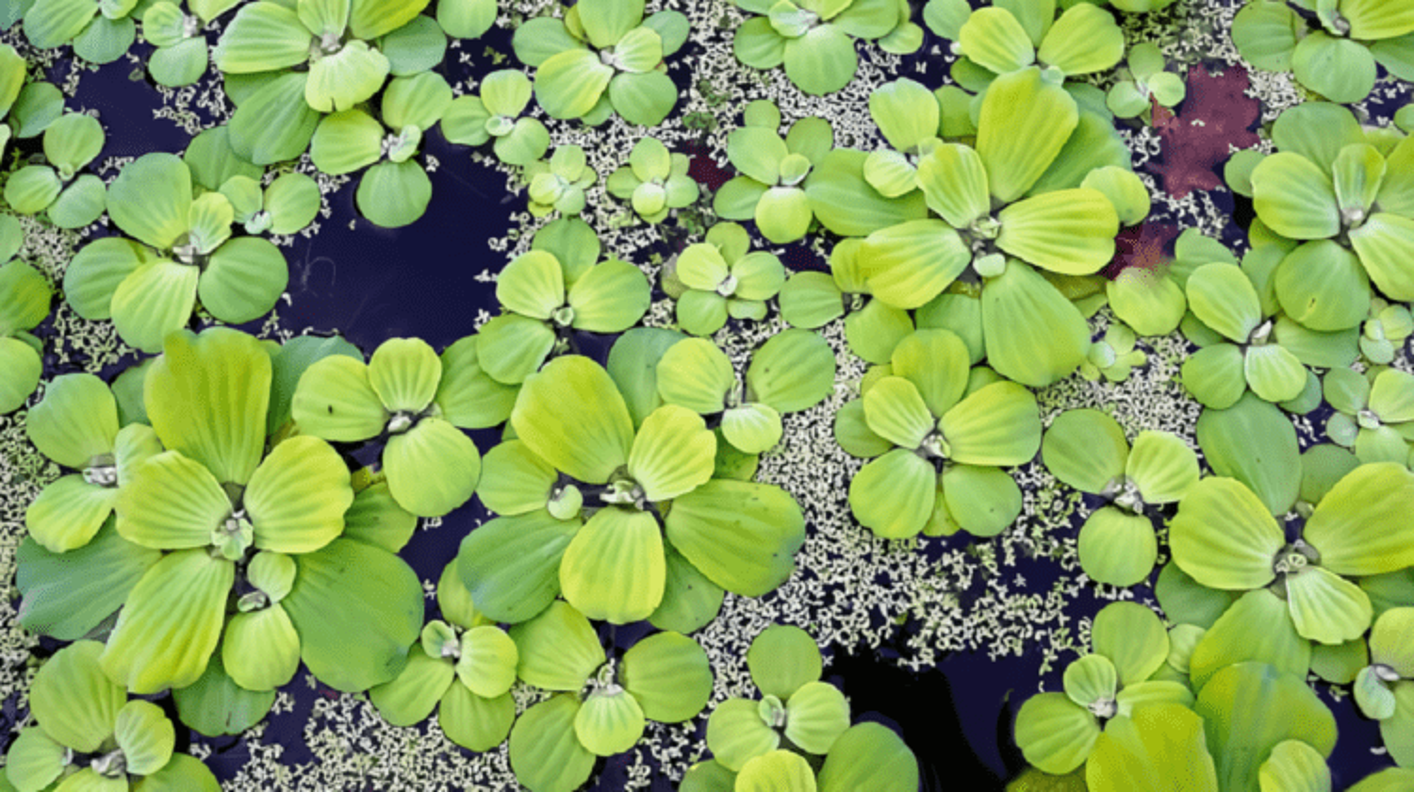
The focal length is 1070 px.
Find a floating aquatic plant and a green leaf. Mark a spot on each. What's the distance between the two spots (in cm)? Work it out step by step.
Floating aquatic plant: pixel (617, 506), depth ≈ 37.3 cm
Green leaf: pixel (212, 400), depth ≈ 37.6 cm
Difference in the image plane ≈ 14.7 cm
Depth difference = 37.6 − 37.3 = 0.3 cm
Straight-line distance = √(difference in the image plane² + depth difference²) = √(14.7² + 0.3²) = 14.7 cm
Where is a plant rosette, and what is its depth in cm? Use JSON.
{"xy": [247, 540], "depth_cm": 36.8}
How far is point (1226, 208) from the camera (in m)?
0.41
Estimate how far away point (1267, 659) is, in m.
0.35
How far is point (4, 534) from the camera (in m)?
0.39
